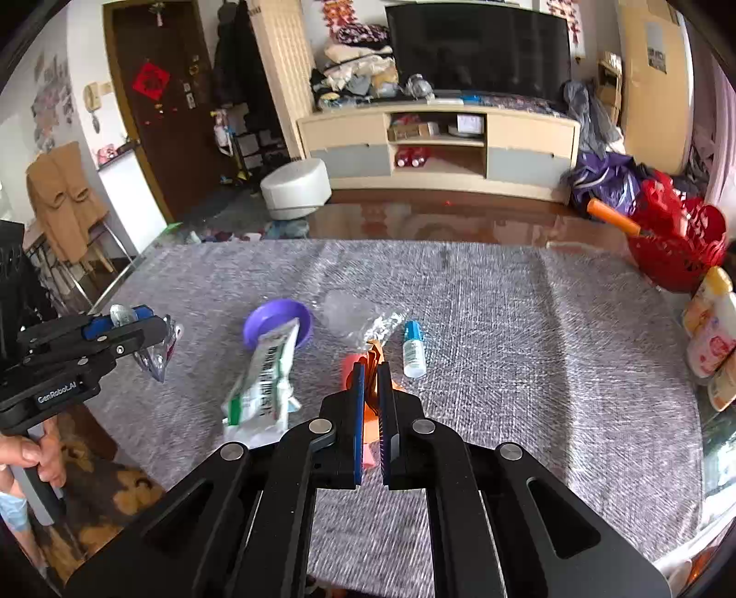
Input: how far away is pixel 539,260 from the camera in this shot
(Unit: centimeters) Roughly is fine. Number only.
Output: 32
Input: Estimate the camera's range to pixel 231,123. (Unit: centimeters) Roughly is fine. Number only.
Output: 168
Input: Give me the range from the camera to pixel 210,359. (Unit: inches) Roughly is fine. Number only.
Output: 11
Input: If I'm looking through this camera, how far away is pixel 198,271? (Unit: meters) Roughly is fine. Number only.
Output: 0.44
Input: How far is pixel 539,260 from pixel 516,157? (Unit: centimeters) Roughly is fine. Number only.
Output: 115
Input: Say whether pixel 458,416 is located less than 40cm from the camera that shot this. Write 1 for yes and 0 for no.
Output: 1
